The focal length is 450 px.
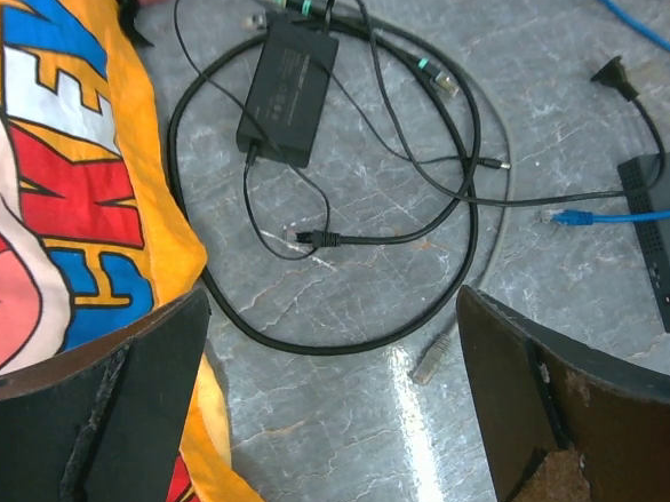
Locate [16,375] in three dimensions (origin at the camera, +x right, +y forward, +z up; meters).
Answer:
(-0.058, 0.081, -0.023)

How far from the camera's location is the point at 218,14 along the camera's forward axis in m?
0.39

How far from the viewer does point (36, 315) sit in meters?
0.20

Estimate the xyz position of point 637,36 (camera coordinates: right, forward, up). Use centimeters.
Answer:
(31.3, 45.4, 22.3)

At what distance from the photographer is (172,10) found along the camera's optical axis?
15.14 inches

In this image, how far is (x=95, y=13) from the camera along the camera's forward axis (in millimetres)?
290

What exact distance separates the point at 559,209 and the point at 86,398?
1.337ft

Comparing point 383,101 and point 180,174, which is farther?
point 383,101

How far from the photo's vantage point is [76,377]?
79 mm

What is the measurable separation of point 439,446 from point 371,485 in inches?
2.36

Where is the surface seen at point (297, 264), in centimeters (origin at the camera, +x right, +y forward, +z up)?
(-2.9, 35.8, -1.1)

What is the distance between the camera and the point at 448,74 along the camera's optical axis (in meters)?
0.41

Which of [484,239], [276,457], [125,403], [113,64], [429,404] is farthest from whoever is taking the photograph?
[484,239]

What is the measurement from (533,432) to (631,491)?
0.03m

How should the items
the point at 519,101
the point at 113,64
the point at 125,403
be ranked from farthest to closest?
the point at 519,101, the point at 113,64, the point at 125,403

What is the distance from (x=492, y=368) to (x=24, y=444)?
100 mm

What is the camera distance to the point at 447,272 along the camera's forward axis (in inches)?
14.72

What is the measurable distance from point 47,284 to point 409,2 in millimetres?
391

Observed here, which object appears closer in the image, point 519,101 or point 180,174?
point 180,174

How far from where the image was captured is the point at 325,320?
0.35 metres

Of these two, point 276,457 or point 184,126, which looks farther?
point 184,126

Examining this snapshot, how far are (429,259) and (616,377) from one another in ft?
0.98

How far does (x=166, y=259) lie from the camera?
275 millimetres
